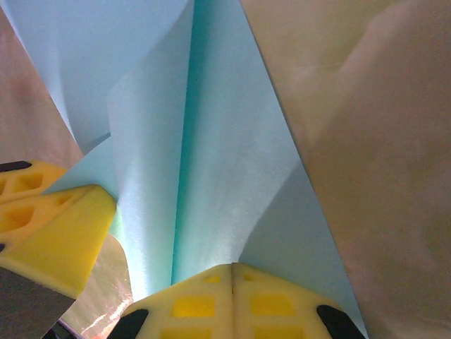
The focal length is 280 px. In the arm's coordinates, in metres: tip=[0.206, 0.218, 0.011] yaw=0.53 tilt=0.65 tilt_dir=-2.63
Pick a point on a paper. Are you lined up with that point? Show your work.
Paper: pixel (227, 133)
Spot straight below the gripper: (236, 273)
Error right in the picture ≈ -0.001 m
Error up in the picture ≈ 0.050 m
Picture right, in the arm's axes = (cos(yaw), sin(yaw)) = (cos(0.53), sin(0.53)) = (0.863, 0.506)
Picture up, in the arm's axes = (-sin(yaw), cos(yaw)) = (-0.506, 0.863)
Move = error right · picture right + error up · picture up = -0.001 · (0.863, 0.506) + 0.050 · (-0.506, 0.863) = (-0.026, 0.043) m
Target = tip + move = (0.206, 0.218) + (-0.026, 0.043) = (0.180, 0.261) m
Length of the move = √((-0.026)² + 0.043²) = 0.050 m
Lined up (within 0.02 m)? 0.050 ≥ 0.02, so no
